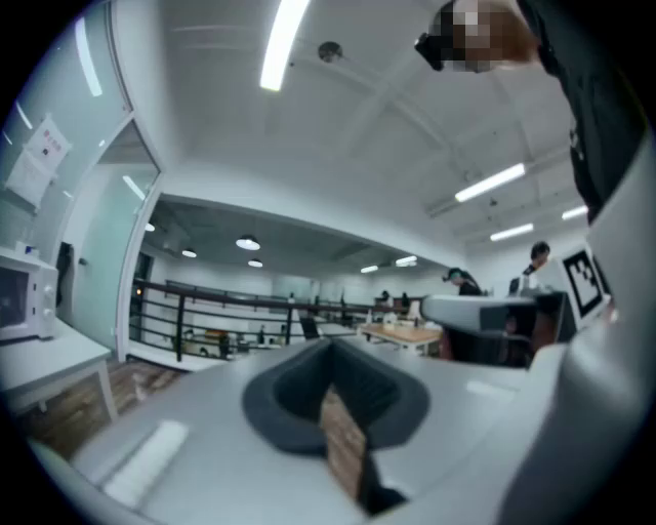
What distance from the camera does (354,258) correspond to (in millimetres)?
7945

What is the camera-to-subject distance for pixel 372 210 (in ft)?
8.960

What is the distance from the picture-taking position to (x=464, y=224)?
151.28 inches

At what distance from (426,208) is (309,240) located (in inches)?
172.78

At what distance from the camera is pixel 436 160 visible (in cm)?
230.7

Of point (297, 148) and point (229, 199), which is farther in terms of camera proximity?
point (297, 148)

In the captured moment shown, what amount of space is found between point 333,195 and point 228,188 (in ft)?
5.179

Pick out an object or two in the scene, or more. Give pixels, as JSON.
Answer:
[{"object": "microwave", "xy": [22, 298]}]

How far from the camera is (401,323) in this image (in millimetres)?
2208

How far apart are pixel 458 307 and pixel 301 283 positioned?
7.226 metres

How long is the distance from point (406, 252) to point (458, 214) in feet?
7.983

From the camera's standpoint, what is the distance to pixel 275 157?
2084 mm

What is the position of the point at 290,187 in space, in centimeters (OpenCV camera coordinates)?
(-57.7, -112.6, 210.6)

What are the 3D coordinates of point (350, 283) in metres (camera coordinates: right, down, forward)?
(1.101, 1.098, 8.257)

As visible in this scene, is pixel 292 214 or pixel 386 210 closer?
pixel 292 214

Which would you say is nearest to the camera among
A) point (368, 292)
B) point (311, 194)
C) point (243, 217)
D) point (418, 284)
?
point (311, 194)

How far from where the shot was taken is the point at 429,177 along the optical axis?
9.079 feet

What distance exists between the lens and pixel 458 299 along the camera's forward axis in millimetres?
110
